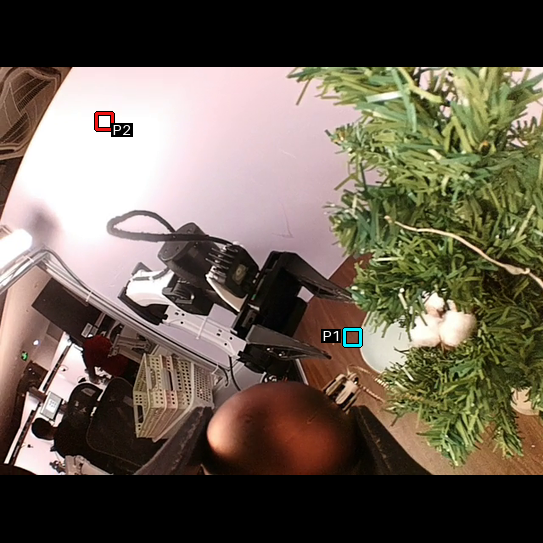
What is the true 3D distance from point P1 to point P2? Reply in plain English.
I'd say 80.0 cm.

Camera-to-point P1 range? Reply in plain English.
Around 60.8 cm.

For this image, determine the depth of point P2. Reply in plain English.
57.8 cm or so.

